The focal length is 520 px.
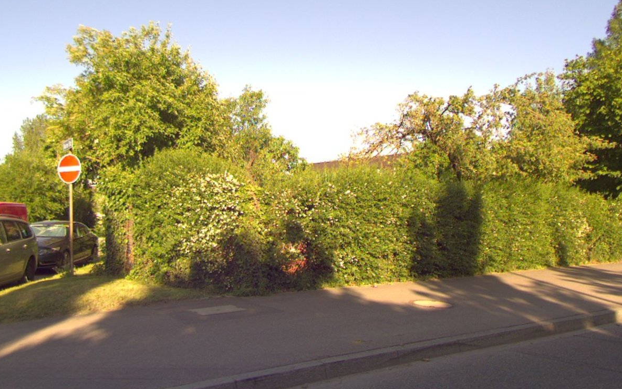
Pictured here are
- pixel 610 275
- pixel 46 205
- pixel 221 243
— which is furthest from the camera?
pixel 46 205

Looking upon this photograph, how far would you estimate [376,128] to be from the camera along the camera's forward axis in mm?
12343

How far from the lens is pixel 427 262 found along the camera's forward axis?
11572 mm

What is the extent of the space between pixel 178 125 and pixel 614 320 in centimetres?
975

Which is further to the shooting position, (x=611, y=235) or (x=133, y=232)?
(x=611, y=235)

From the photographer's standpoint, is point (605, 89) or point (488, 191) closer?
point (488, 191)

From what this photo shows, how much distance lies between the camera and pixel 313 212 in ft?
31.4

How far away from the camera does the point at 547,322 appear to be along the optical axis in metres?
7.54

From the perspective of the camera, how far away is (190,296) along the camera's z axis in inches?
332

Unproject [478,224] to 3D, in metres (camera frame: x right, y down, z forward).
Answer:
(3.82, 0.66, 12.59)

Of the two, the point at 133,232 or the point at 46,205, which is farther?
the point at 46,205

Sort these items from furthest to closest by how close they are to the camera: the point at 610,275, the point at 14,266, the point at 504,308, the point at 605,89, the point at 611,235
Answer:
the point at 605,89 > the point at 611,235 > the point at 610,275 > the point at 14,266 > the point at 504,308

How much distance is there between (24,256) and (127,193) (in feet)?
10.7

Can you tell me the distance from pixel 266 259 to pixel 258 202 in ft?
3.34

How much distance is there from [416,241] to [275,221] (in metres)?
3.39

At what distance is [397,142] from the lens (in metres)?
12.5

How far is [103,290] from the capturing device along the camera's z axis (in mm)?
8112

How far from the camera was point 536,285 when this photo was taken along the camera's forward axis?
1036cm

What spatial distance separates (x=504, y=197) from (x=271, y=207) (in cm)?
667

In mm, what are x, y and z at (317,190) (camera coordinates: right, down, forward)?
(87, -74, 9582)

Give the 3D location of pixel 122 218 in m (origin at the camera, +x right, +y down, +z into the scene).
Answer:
(-4.01, 0.50, 10.56)

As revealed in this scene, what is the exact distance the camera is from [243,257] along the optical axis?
901 cm

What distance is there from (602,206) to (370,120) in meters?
8.42
